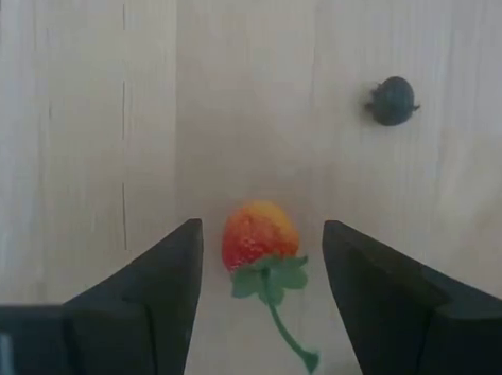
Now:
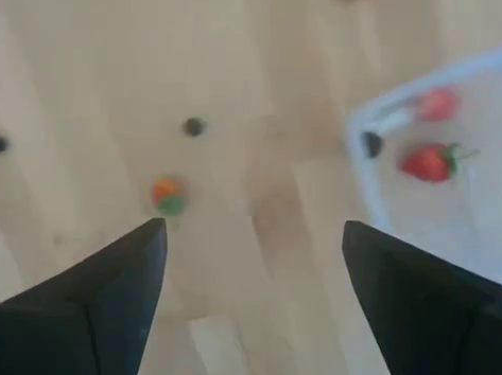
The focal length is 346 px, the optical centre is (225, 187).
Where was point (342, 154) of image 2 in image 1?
out of view
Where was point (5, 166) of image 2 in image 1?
out of view
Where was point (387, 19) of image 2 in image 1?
out of view
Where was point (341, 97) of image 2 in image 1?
out of view
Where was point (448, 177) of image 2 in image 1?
out of view
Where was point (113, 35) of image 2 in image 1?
out of view
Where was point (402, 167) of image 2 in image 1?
out of view
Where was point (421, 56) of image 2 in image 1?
out of view
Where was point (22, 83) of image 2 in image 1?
out of view
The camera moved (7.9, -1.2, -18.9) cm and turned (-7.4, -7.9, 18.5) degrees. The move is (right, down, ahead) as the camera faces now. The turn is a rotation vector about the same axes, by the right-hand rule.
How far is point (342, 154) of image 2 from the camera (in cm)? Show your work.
In image 1: out of view, so can't triangulate
Estimated depth: about 29.5 cm
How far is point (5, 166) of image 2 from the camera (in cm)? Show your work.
In image 1: out of view, so can't triangulate
Estimated depth: about 31.0 cm
